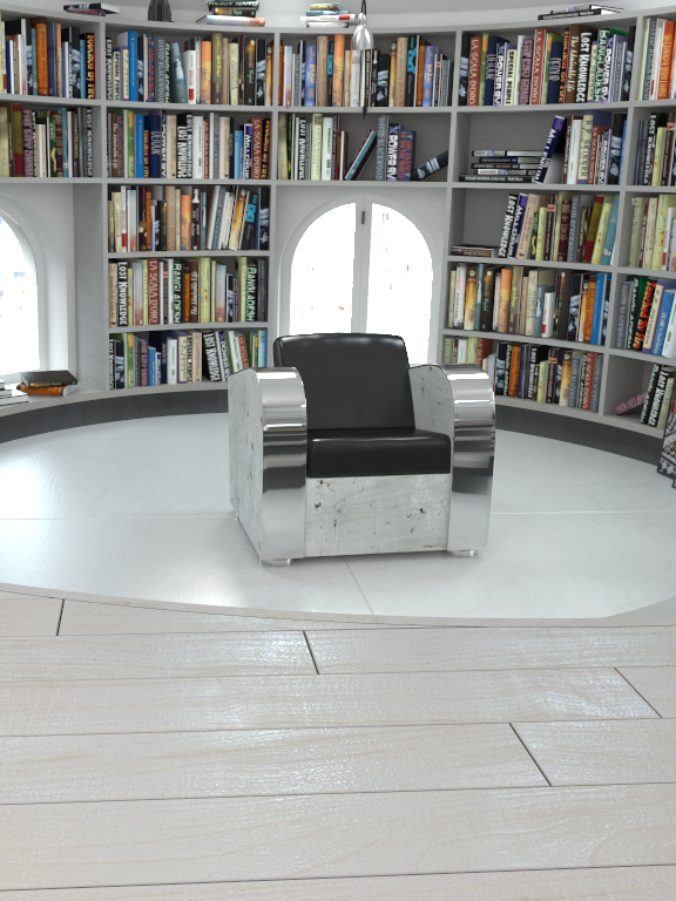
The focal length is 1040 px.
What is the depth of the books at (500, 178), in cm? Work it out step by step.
Edges: (459, 180), (532, 177)
Actual size ≈ 38.6 cm
Size in the image = √((532 − 459)² + (180 − 177)²) = 73 px
Depth = focal length × actual size / size in the image = 1040 × 38.6 / 73 = 549.9 cm
